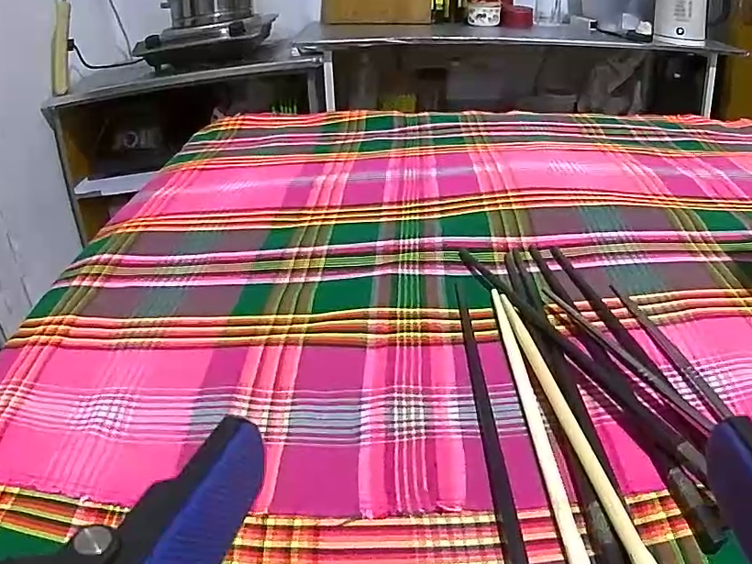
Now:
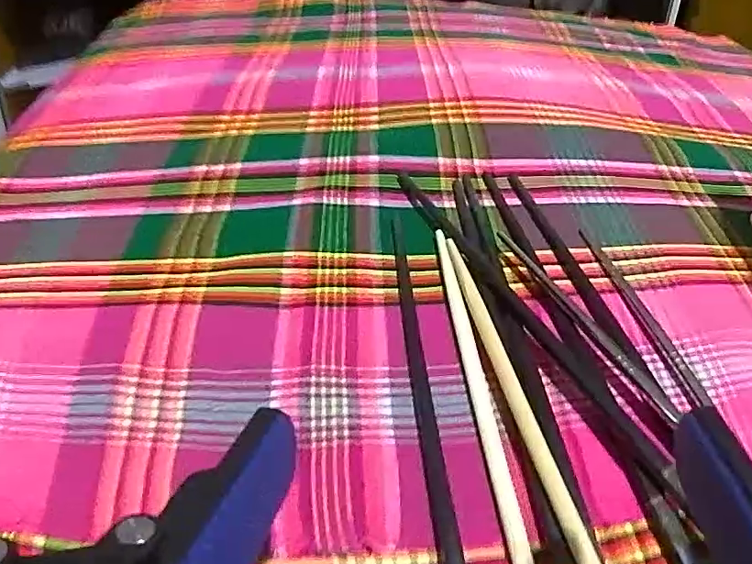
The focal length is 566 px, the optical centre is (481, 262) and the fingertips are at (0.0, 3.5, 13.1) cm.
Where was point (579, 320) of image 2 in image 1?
[611, 349]
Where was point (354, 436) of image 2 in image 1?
[429, 433]
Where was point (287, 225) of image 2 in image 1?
[370, 289]
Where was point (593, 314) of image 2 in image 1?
[623, 344]
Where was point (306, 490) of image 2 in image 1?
[390, 471]
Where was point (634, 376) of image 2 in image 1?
[657, 386]
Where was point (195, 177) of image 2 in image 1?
[289, 256]
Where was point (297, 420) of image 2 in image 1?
[383, 423]
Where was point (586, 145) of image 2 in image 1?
[617, 220]
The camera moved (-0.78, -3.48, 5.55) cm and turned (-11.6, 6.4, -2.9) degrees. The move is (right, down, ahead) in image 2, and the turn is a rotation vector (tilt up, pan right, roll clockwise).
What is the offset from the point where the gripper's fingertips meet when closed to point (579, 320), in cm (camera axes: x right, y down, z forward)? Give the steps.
Same point in image 1: (611, 349)
Lens distortion: small
With the camera's turn undone = (611, 349) rotated by (11.6, -6.4, 2.9) degrees = (543, 238)
Disparity in y = 238 − 320 = -82 px
Pixels from centre = 238 − 262 = -24 px
Depth = (focal length × move down − pixels from centre × move ahead) ÷ disparity = (566 × (-3.48) − (-24) × 5.55) ÷ (-82) = (-1969.68 − (-133.2)) ÷ (-82) = -1836.48 ÷ (-82) = 22.4 cm
Right of the camera = (x − centre x) × depth ÷ focal length = (579 − 481) × 22.4 ÷ 566 = 3.9 cm
Down from the camera = (y − centre y) × depth ÷ focal length = (320 − 262) × 22.4 ÷ 566 = 2.3 cm
From the fingertips = (right, down, depth) − fingertips = (3.9, 2.3, 22.4) − (0.0, 3.5, 13.1) = (3.9, -1.2, 9.3) cm
Between the fingers? no
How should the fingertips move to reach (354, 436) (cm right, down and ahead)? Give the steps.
Same point in image 1: (429, 433)
Lens distortion: small
With the camera's turn undone = (429, 433) rotated by (11.6, -6.4, 2.9) degrees = (362, 311)
Disparity in y = 311 − 436 = -125 px
Pixels from centre = 311 − 262 = 49 px
Depth = (focal length × move down − pixels from centre × move ahead) ÷ disparity = (566 × (-3.48) − 49 × 5.55) ÷ (-125) = (-1969.68 − 271.95) ÷ (-125) = -2241.63 ÷ (-125) = 17.9 cm
Right of the camera ≈ -4.2 cm
Down from the camera ≈ 5.8 cm
From the fingertips = (right, down, depth) − fingertips = (-4.2, 5.8, 17.9) − (0.0, 3.5, 13.1) = (-4.2, 2.3, 4.8) cm
Between the fingers? no
